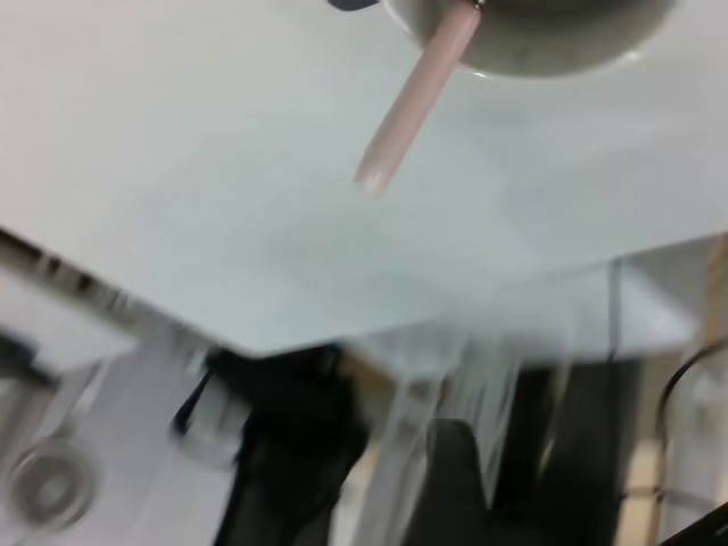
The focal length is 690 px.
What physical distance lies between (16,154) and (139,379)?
217.4cm

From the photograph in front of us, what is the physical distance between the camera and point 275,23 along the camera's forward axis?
366mm

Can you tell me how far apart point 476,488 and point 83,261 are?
0.696 metres

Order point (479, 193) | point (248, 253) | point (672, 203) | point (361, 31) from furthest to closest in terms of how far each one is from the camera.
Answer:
point (248, 253), point (479, 193), point (672, 203), point (361, 31)

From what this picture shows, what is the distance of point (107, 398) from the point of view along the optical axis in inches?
100.16

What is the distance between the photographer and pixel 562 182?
15.90 inches

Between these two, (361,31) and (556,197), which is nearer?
(361,31)

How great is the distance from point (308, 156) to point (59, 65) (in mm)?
170

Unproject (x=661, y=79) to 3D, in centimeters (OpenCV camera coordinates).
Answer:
(14.0, -9.3, 32.3)

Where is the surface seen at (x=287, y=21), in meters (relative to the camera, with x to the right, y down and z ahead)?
(-0.037, -0.134, 0.362)

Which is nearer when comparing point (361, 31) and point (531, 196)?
point (361, 31)

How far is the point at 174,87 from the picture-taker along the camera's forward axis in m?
0.435

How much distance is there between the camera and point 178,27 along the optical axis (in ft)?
1.281

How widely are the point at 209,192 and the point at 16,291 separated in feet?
2.734

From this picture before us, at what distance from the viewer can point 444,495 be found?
0.316ft

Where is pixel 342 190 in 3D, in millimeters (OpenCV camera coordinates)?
(-10, -61, 475)

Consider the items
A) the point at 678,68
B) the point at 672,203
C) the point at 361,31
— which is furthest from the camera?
the point at 672,203

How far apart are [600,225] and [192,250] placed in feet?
1.175

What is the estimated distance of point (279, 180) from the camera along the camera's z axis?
489 mm

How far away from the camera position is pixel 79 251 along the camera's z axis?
707 millimetres

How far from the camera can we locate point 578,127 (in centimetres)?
36.5

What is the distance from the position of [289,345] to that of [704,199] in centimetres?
46.0

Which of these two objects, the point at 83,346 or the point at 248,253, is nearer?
the point at 248,253
